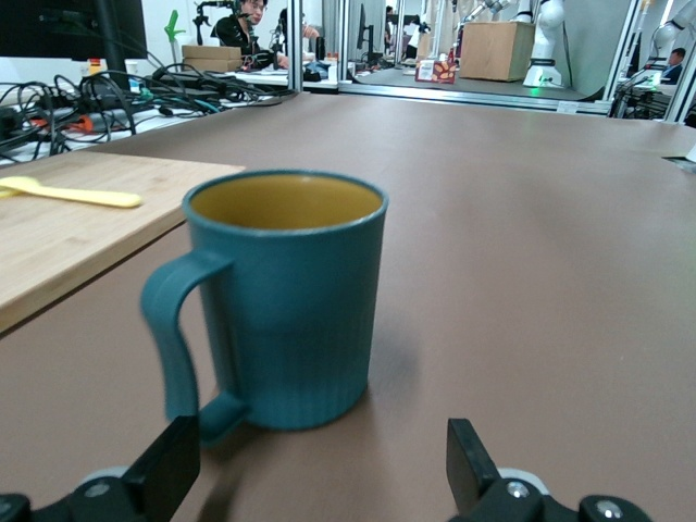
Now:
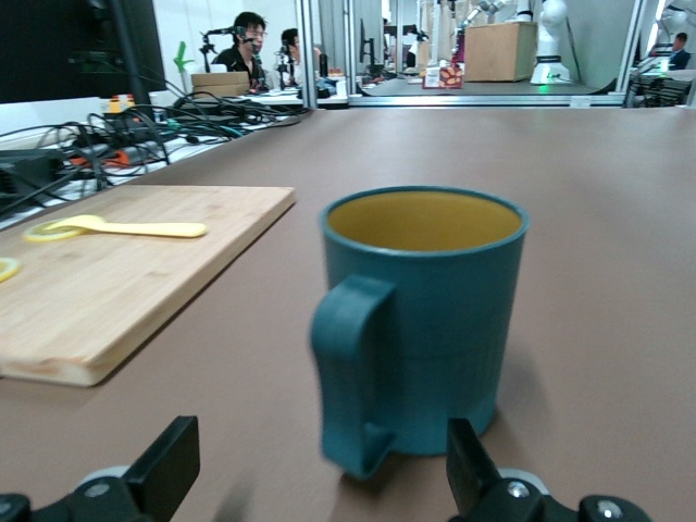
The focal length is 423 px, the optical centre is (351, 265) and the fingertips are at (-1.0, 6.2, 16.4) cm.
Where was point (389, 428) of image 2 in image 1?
[245, 401]
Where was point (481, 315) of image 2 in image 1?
[328, 296]
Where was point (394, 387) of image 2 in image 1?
[243, 361]
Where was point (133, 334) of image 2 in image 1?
[32, 297]
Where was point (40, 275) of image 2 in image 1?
out of view
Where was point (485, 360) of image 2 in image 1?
[337, 341]
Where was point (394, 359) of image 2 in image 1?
[240, 333]
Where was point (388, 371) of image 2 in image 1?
[236, 344]
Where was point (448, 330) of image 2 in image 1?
[289, 307]
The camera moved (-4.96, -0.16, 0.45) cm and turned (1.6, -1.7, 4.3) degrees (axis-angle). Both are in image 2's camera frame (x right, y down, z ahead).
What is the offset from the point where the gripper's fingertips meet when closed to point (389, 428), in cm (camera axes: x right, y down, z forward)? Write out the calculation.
Match in image 1: (245, 401)
Lens distortion: small
Without the rotation = (245, 401) rotated by (-1.6, 1.7, -4.3) degrees = (268, 420)
Shift in x = 268 − 389 = -121 px
Pixels from centre = 268 − 351 = -83 px
Depth = (focal length × move right − pixels from centre × move ahead) ÷ shift = (423 × (-4.96) − (-83) × 0.45) ÷ (-121) = (-2098.08 − (-37.35)) ÷ (-121) = -2060.73 ÷ (-121) = 17.0 cm
Right of the camera = (x − centre x) × depth ÷ focal length = (389 − 351) × 17.0 ÷ 423 = 1.5 cm
Down from the camera = (y − centre y) × depth ÷ focal length = (428 − 265) × 17.0 ÷ 423 = 6.6 cm
From the fingertips = (right, down, depth) − fingertips = (1.5, 6.6, 17.0) − (-1.0, 6.2, 16.4) = (2.5, 0.4, 0.6) cm
Would closing now pinch that exact spot? maybe
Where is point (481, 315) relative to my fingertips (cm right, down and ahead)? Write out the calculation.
Match in image 1: (328, 296)
Lens distortion: small
Without the rotation = (328, 296) rotated by (-1.6, 1.7, -4.3) degrees = (343, 309)
Shift in x = 343 − 481 = -138 px
Pixels from centre = 343 − 351 = -8 px
Depth = (focal length × move right − pixels from centre × move ahead) ÷ shift = (423 × (-4.96) − (-8) × 0.45) ÷ (-138) = (-2098.08 − (-3.6)) ÷ (-138) = -2094.48 ÷ (-138) = 15.2 cm
Right of the camera = (x − centre x) × depth ÷ focal length = (481 − 351) × 15.2 ÷ 423 = 4.7 cm
Down from the camera = (y − centre y) × depth ÷ focal length = (315 − 265) × 15.2 ÷ 423 = 1.8 cm
From the fingertips = (right, down, depth) − fingertips = (4.7, 1.8, 15.2) − (-1.0, 6.2, 16.4) = (5.7, -4.4, -1.2) cm
Would closing now pinch that exact spot? no
